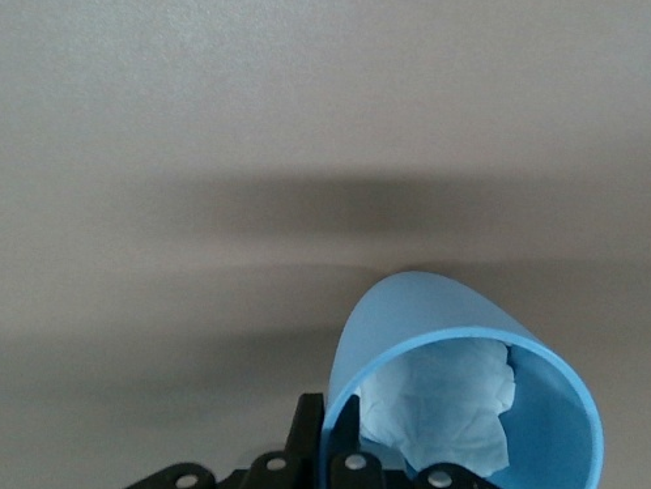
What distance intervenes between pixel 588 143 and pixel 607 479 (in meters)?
0.21

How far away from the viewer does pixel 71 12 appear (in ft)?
0.71

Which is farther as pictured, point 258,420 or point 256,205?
point 258,420

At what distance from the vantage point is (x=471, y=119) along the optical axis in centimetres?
23.9

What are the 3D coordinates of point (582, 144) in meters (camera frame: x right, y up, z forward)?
(0.129, 0.050, 0.244)

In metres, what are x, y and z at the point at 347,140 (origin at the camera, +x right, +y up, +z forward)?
(0.010, 0.049, 0.238)

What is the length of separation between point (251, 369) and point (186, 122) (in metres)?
0.13

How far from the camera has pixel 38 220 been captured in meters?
0.24

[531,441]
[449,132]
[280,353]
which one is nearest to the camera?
[531,441]

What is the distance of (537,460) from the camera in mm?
173

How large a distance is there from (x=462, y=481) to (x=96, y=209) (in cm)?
19.9

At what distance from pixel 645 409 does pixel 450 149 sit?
200 millimetres

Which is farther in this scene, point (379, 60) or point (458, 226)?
point (458, 226)

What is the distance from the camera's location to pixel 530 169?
246mm

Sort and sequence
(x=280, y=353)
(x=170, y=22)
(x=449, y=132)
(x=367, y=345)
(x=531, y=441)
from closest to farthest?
(x=367, y=345)
(x=531, y=441)
(x=170, y=22)
(x=449, y=132)
(x=280, y=353)

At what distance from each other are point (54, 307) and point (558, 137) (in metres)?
0.26

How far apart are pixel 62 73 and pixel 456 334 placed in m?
0.20

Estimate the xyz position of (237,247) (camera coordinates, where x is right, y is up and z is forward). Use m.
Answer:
(-0.042, -0.001, 0.248)

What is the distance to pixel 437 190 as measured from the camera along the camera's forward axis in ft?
0.81

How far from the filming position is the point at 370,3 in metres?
0.22

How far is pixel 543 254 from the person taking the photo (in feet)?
0.84

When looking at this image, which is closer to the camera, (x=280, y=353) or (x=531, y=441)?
(x=531, y=441)

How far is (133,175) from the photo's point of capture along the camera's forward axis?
236mm
